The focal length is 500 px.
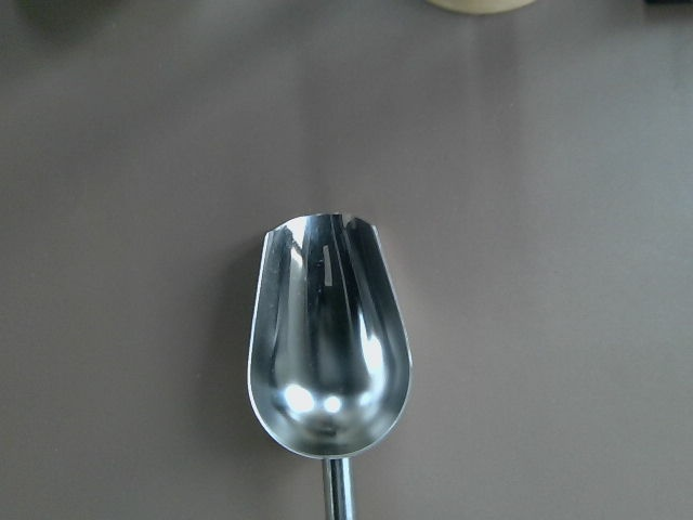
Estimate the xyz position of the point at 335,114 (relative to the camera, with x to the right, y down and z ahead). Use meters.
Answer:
(-0.008, -0.092, 0.318)

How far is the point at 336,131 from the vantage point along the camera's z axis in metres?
0.318

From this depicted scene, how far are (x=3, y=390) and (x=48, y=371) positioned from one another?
0.114 feet

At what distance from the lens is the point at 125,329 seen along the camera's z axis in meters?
0.330

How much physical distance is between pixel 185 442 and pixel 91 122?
21.9 cm

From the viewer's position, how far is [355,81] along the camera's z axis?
0.317 meters

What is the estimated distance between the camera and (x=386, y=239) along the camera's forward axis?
12.53 inches

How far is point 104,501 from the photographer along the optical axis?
0.333 m

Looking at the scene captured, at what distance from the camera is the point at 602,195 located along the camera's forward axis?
308 mm

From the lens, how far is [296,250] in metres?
0.292

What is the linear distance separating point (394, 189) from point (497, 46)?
10.8cm

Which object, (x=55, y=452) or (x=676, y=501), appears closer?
(x=676, y=501)

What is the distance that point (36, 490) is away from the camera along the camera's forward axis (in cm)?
33.6

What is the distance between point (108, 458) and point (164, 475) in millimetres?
39

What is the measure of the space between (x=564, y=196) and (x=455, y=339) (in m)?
0.112

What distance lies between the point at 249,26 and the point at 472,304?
0.227m

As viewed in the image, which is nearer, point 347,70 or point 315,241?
point 315,241

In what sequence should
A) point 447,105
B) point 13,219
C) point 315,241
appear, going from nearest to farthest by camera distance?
point 315,241
point 447,105
point 13,219

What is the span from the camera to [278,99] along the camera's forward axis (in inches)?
12.60

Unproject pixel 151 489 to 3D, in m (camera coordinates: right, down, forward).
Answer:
(-0.130, 0.153, 0.331)

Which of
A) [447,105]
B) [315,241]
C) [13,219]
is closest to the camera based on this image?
[315,241]

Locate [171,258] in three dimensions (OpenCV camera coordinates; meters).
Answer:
(-0.115, 0.000, 0.327)

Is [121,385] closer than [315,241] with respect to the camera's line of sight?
No
